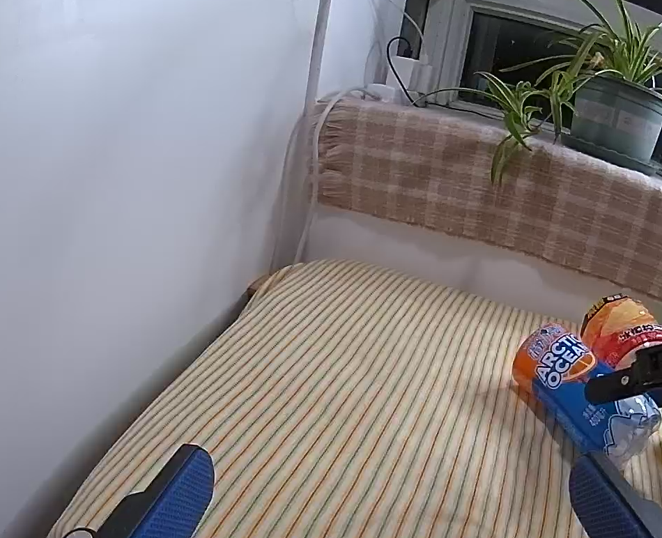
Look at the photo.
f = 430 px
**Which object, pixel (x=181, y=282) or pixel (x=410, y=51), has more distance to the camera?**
pixel (x=410, y=51)

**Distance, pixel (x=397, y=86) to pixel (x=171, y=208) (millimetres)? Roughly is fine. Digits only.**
451

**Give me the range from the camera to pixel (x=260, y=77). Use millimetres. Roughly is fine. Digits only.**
416

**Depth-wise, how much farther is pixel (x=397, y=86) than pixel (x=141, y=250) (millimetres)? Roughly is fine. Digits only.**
315

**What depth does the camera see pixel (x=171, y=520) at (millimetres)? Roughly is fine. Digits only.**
80

